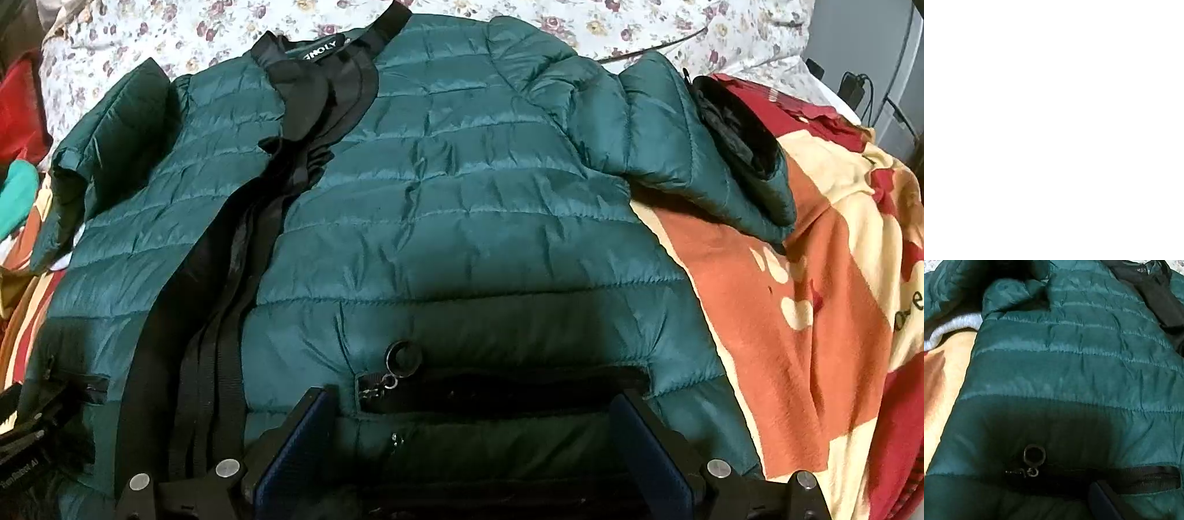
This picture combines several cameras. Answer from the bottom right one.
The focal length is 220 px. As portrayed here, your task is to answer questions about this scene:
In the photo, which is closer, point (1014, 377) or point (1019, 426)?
point (1019, 426)

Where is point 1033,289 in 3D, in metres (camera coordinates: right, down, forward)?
(-0.014, -0.092, 0.181)

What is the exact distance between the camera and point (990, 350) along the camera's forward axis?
0.526ft

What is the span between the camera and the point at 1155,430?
4.89 inches

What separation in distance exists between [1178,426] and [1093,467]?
0.07 m

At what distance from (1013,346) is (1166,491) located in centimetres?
14.3

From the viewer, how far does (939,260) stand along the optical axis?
1.085 ft

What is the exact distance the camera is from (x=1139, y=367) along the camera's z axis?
0.17 m

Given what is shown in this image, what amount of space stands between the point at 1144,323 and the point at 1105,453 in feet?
0.60

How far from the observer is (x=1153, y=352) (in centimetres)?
18.6

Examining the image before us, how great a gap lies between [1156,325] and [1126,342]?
0.09 m

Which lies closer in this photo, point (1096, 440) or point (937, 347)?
point (1096, 440)

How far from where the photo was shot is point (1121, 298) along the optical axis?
0.874 feet

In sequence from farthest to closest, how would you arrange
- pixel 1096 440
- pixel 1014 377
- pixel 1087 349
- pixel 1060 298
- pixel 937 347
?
pixel 1060 298 > pixel 937 347 > pixel 1087 349 > pixel 1014 377 > pixel 1096 440

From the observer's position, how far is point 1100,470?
10.5 centimetres

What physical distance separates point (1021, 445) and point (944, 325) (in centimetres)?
16.9

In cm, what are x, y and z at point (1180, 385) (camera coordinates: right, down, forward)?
(10.9, -0.9, 16.0)

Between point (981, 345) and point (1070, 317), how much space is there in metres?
0.09

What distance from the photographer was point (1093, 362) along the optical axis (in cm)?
16.0

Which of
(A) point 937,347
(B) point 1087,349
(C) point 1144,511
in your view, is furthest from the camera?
(A) point 937,347

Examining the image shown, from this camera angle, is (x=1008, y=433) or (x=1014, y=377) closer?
(x=1008, y=433)

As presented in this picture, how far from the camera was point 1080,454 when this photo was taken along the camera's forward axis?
0.359 feet

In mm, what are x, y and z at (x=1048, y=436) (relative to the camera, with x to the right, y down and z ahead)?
(-3, 25, 114)
